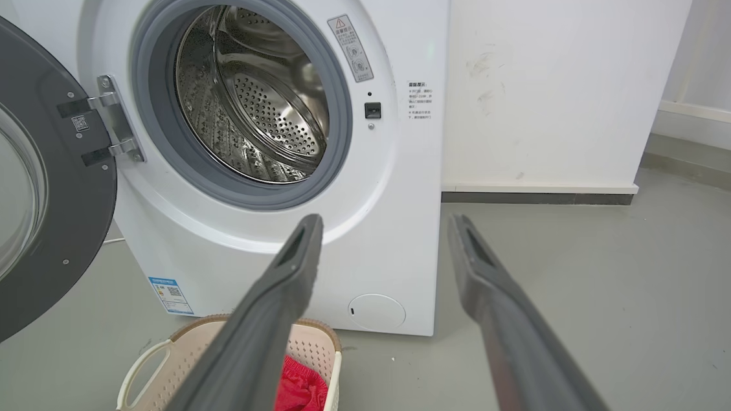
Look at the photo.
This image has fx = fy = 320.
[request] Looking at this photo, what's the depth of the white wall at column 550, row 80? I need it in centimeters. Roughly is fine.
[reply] The distance between the lens and the white wall at column 550, row 80 is 88 cm.
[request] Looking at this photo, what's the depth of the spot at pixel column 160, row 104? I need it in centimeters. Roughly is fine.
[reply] The distance between the lens and the spot at pixel column 160, row 104 is 52 cm.
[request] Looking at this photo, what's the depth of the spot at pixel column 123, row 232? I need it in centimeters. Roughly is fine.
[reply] The distance between the lens and the spot at pixel column 123, row 232 is 62 cm.
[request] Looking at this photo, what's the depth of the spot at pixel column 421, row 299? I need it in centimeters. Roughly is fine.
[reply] The distance between the lens and the spot at pixel column 421, row 299 is 59 cm.
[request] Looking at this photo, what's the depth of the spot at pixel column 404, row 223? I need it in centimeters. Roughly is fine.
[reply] The distance between the lens and the spot at pixel column 404, row 223 is 51 cm.
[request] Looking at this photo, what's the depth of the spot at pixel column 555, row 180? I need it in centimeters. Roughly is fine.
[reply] The distance between the lens and the spot at pixel column 555, row 180 is 102 cm.
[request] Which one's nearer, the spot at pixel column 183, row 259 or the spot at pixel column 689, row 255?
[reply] Comparing the spot at pixel column 183, row 259 with the spot at pixel column 689, row 255, the nearer to the camera is the spot at pixel column 183, row 259.
